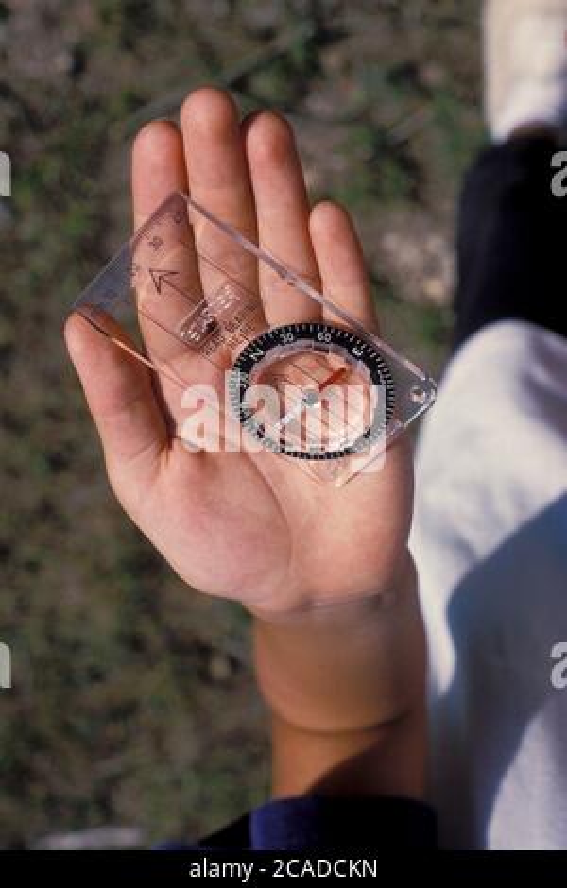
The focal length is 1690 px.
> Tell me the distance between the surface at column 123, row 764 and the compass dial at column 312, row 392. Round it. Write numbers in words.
Twenty-three centimetres.
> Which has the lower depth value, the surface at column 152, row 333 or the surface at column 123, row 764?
The surface at column 152, row 333.
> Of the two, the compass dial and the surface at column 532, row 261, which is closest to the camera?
The compass dial.
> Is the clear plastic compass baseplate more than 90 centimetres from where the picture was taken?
No.
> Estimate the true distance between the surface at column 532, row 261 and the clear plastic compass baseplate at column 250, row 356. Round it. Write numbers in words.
Nineteen centimetres.
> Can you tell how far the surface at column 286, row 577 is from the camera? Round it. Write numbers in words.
Fifty centimetres.
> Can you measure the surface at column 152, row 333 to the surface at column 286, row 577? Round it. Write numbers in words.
Nine centimetres.
